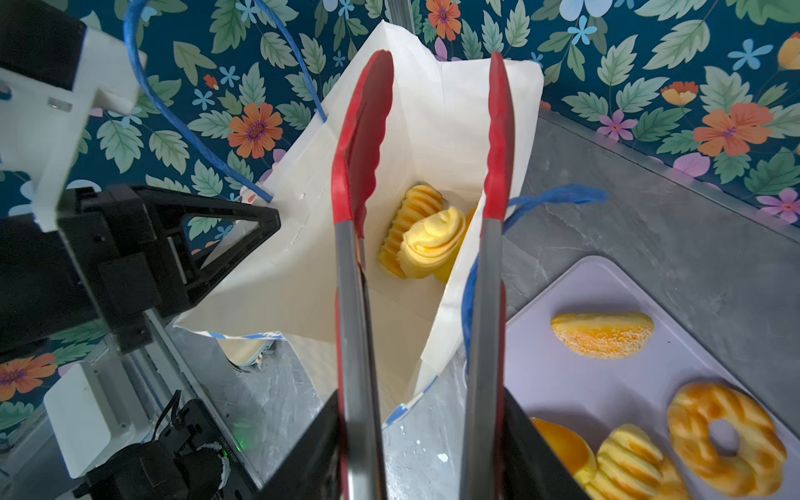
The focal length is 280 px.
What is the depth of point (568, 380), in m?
0.372
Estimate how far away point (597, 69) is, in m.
0.439
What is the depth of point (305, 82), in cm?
54.3
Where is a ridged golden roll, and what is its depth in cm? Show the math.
Position in the image: (629, 476)
Opposite edges: (597, 462), (661, 462)
Apparent span = 661 - 597 = 64 px
Physical span ~ 6.4 cm
Depth = focal length * physical span / apparent span = 280 * 6.4 / 64 = 28.0 cm
